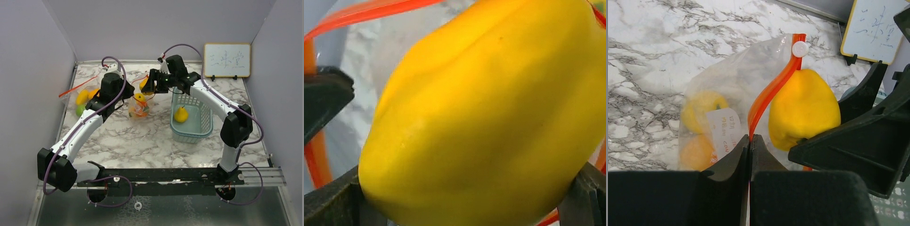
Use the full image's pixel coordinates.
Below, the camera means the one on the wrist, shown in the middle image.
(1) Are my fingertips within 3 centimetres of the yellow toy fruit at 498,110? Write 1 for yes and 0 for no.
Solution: 0
